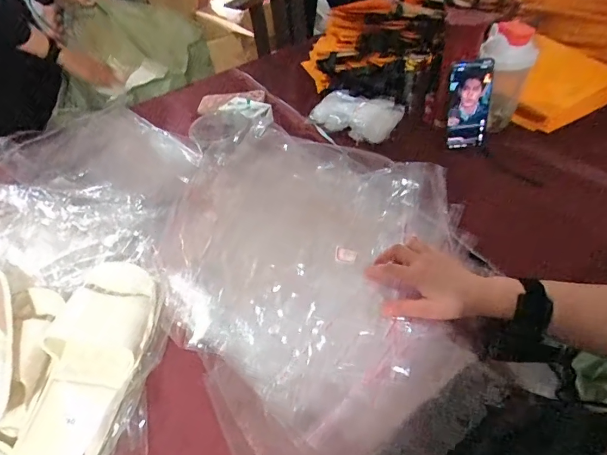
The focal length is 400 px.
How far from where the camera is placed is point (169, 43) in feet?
4.702

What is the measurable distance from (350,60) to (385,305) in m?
0.661

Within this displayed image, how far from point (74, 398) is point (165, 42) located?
51.16 inches

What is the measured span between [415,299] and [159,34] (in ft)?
4.393

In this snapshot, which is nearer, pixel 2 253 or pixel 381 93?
pixel 2 253

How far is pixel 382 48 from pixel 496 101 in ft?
1.012

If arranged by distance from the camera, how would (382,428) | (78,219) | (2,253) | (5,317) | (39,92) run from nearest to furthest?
(382,428)
(5,317)
(2,253)
(78,219)
(39,92)

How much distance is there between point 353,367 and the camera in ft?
1.574

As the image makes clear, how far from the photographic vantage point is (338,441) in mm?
437

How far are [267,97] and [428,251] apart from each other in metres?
0.656

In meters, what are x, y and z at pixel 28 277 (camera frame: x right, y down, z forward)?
(-0.399, 0.072, 0.587)

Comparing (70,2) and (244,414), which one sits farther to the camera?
(70,2)

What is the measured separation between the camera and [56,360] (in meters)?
0.508

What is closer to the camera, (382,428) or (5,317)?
(382,428)

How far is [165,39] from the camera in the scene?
4.683 ft

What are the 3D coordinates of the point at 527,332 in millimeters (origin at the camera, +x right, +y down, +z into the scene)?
(266, 125, 479)

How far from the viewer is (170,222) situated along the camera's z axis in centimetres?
62.8

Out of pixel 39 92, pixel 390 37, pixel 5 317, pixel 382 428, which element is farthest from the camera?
pixel 39 92

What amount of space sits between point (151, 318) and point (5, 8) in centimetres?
101.5

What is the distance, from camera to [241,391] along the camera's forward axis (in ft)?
1.606

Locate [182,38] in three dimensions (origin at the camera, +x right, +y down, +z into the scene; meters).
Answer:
(-0.424, -0.660, 1.416)

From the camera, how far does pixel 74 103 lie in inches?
49.54

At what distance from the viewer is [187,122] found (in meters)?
1.072
